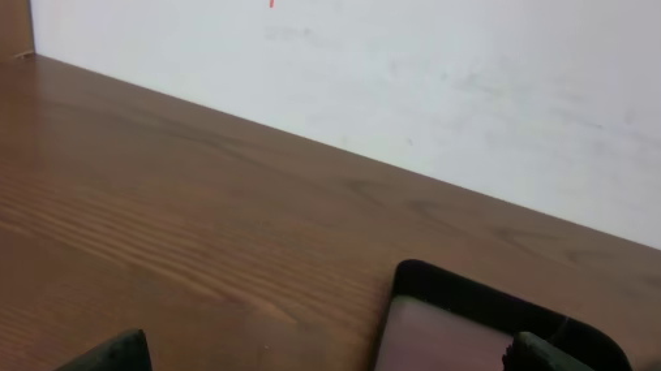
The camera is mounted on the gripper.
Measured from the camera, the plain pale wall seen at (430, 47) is 53.8 centimeters away.
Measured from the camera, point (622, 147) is 55.1 centimeters away.
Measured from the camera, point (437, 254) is 44.7 centimeters away.
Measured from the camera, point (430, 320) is 35.1 centimeters away.
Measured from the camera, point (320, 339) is 31.1 centimeters away.
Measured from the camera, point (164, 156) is 48.0 centimeters away.
